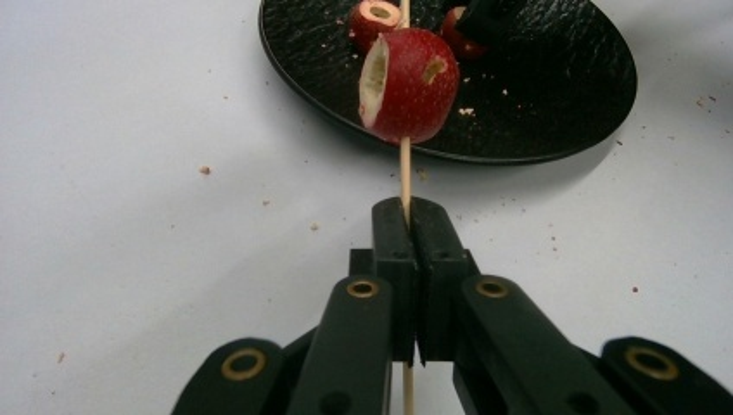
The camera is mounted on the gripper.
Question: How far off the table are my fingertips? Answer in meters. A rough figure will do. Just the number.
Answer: 0.04

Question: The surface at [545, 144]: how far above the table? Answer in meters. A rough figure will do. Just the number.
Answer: 0.02

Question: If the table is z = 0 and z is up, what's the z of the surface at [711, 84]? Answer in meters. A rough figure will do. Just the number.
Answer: 0.00

